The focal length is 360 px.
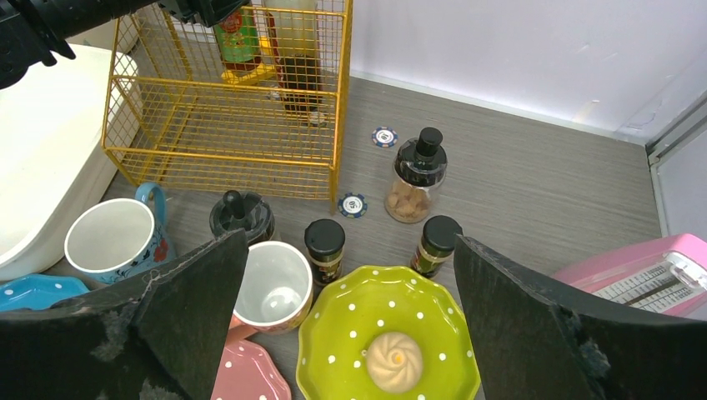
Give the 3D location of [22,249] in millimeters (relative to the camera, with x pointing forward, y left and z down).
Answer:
(365, 340, 50)

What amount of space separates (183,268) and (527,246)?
1.556ft

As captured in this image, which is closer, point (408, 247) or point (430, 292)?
point (430, 292)

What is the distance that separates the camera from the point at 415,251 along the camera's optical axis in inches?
16.83

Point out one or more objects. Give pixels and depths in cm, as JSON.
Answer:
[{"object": "pink toaster", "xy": [642, 279], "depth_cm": 28.8}, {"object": "pale bun", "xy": [394, 361], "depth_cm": 35.8}, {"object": "blue mug", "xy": [112, 242], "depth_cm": 38.9}, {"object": "pink mug", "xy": [271, 287], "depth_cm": 41.8}, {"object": "green plate", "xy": [342, 333], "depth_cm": 40.5}]

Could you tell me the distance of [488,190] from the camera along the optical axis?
0.53m

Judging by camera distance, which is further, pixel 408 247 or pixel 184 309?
pixel 408 247

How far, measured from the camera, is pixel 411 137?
0.57 metres

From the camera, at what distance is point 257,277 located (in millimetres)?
382

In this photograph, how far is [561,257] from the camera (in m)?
0.47

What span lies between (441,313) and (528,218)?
19.8 cm

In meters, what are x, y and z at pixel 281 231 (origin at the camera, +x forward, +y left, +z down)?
(0.477, 0.098, 0.040)

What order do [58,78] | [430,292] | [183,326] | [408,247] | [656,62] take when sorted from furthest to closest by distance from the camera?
[58,78] → [656,62] → [408,247] → [430,292] → [183,326]

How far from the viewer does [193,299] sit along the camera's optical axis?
10.2 cm

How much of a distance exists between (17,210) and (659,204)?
3.020 feet

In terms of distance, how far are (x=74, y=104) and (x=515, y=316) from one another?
0.71 metres

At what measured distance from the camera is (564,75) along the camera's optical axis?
0.56 m

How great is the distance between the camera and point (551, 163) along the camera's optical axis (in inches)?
21.95
